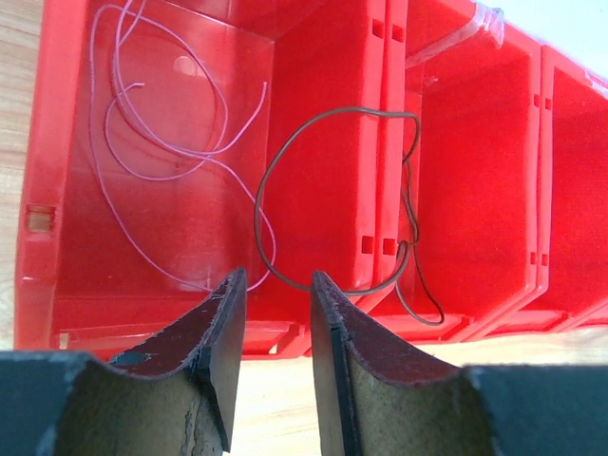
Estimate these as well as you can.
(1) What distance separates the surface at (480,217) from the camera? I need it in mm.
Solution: about 253 mm
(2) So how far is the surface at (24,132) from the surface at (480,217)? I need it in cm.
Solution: about 24.1 cm
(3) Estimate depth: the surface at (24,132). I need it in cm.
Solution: about 16.2 cm
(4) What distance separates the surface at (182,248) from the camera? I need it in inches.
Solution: about 7.7 in
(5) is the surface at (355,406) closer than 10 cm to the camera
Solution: yes
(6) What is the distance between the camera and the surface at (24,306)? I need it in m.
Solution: about 0.102 m
